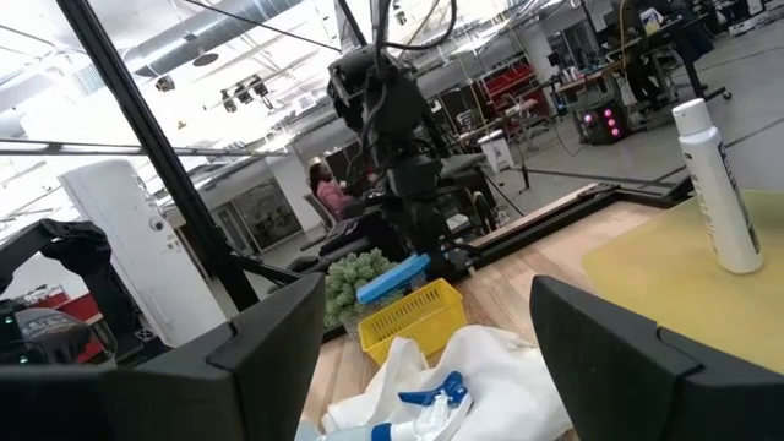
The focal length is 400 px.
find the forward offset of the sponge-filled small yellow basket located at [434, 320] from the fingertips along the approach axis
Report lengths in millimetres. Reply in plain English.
For the fingertips to be even with the sponge-filled small yellow basket, the arm must advance 356mm.
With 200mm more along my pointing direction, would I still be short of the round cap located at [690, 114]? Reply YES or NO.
YES.
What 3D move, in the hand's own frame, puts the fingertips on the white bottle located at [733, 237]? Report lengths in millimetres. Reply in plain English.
The TCP reaches the white bottle located at [733, 237] after a tool-frame translation of 331mm to the right, 97mm down and 272mm forward.
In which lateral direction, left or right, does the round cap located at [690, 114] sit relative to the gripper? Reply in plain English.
Relative to the gripper, the round cap located at [690, 114] is on the right.
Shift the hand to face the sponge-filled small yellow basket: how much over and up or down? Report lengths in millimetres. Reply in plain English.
The gripper is lined up with the sponge-filled small yellow basket once it moves 43mm to the right and 252mm down.
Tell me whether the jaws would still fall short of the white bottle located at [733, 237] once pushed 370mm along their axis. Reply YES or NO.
NO.
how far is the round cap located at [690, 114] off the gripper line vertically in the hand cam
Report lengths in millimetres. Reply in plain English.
Measured in the wrist cam image, the round cap located at [690, 114]'s vertical distance from the end effector's aim line is 19mm up.
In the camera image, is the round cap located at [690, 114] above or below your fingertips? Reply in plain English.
In the camera image, the round cap located at [690, 114] is above the fingertips.
